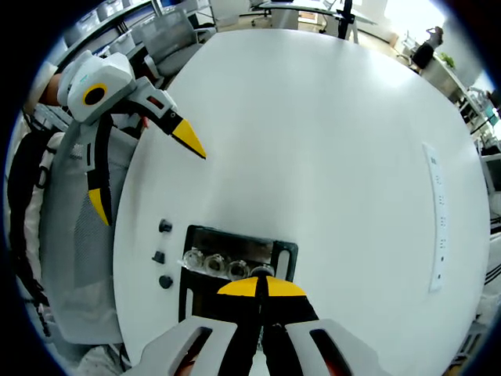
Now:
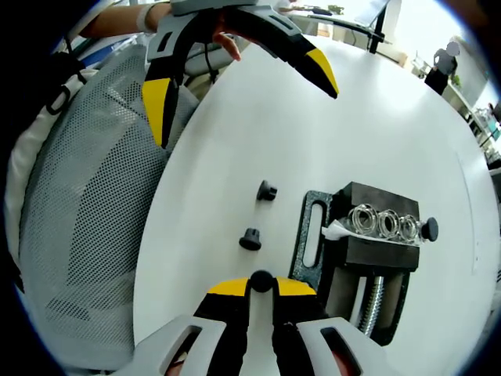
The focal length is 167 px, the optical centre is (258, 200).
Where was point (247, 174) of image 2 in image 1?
[158, 212]
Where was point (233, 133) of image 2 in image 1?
[152, 177]
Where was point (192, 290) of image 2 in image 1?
[139, 285]
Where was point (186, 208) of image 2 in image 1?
[131, 235]
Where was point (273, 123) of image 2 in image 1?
[178, 164]
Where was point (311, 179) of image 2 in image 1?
[196, 215]
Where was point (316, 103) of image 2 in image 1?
[220, 130]
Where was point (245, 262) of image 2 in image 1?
[159, 270]
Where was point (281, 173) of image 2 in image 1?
[177, 211]
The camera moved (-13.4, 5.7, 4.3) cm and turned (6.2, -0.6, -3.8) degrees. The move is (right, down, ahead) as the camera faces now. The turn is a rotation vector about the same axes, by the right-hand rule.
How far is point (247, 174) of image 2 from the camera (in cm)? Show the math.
In image 1: (158, 212)
Lens distortion: too large to triangulate
Depth ≈ 16.7 cm
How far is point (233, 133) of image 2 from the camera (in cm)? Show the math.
In image 1: (152, 177)
Lens distortion: too large to triangulate
Depth ≈ 18.7 cm
